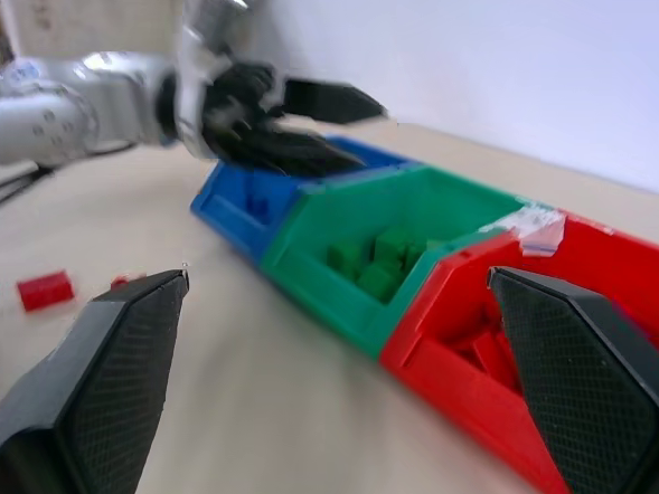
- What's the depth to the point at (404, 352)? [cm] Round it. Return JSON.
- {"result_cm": 24}
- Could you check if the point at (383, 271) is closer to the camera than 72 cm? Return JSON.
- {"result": true}
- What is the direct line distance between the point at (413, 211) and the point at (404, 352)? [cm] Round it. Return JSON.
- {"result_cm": 19}
